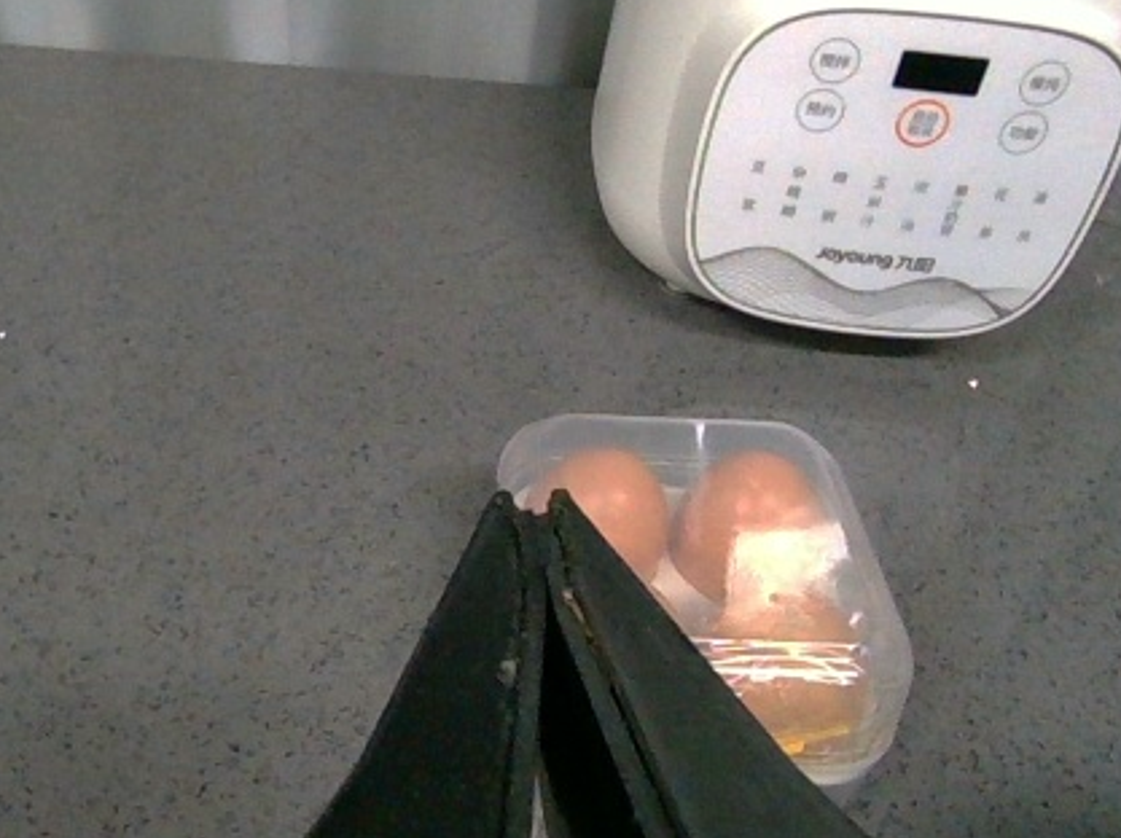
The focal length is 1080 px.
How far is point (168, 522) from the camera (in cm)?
34.9
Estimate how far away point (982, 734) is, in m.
0.31
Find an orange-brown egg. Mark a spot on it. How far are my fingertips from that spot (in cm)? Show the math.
Where the fingertips would meet: at (512, 532), depth ≈ 10.2 cm
Orange-brown egg: at (619, 492), depth ≈ 29.8 cm
Forward = object depth − fingertip depth = 29.8 − 10.2 = 19.6 cm
Right of the fingertips ≈ 4.7 cm
Down from the fingertips ≈ 3.1 cm
Distance = √(forward² + right² + down²) = √(19.6² + 4.7² + 3.1²) = 20.4 cm
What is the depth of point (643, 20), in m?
0.43
